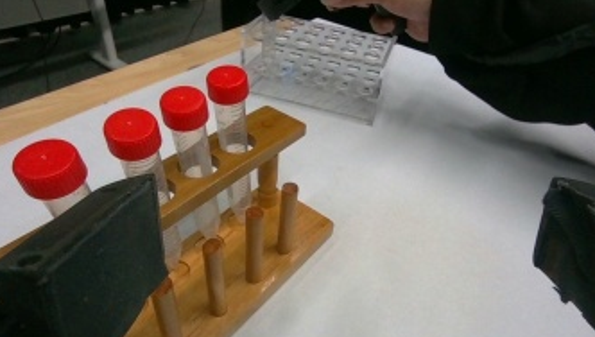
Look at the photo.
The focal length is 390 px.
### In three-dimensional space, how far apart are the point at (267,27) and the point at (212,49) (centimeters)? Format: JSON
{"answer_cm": 19.3}

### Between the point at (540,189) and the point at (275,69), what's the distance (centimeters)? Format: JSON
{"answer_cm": 29.0}

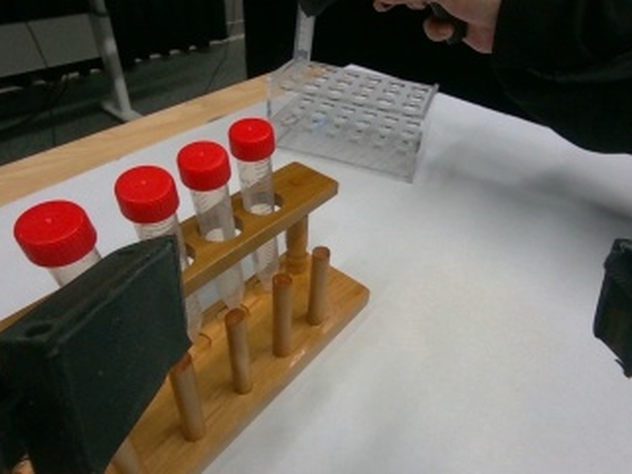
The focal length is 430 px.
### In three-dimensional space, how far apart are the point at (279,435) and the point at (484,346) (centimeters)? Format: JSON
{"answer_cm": 14.0}

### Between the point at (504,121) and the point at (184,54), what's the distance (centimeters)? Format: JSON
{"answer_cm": 230.7}

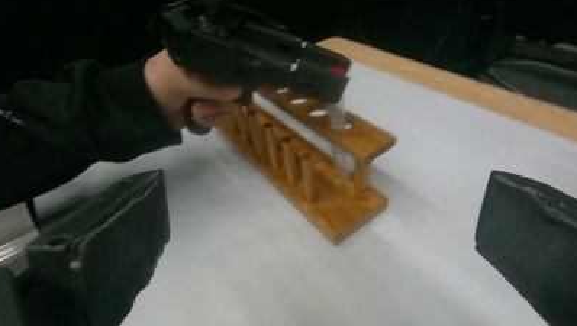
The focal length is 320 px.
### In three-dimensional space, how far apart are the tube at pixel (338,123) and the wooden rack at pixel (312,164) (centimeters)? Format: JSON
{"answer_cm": 4.1}

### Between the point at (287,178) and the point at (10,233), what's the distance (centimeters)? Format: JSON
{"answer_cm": 144.8}

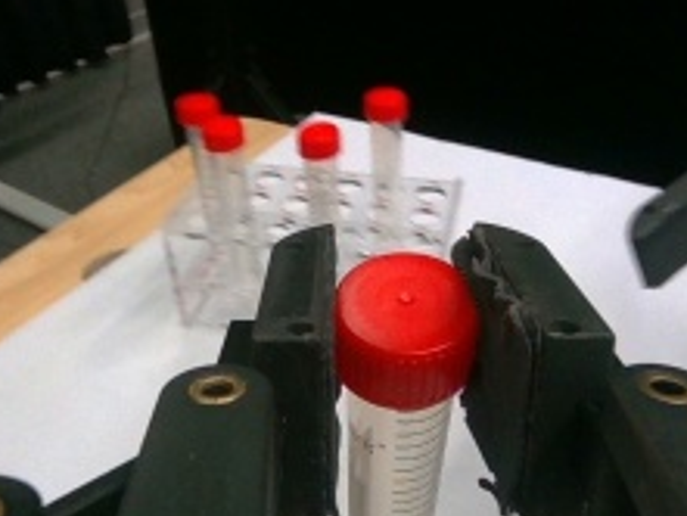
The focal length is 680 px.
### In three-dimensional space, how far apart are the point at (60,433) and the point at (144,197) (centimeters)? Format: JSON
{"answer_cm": 26.5}

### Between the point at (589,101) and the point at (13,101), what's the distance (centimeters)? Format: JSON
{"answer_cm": 194.9}

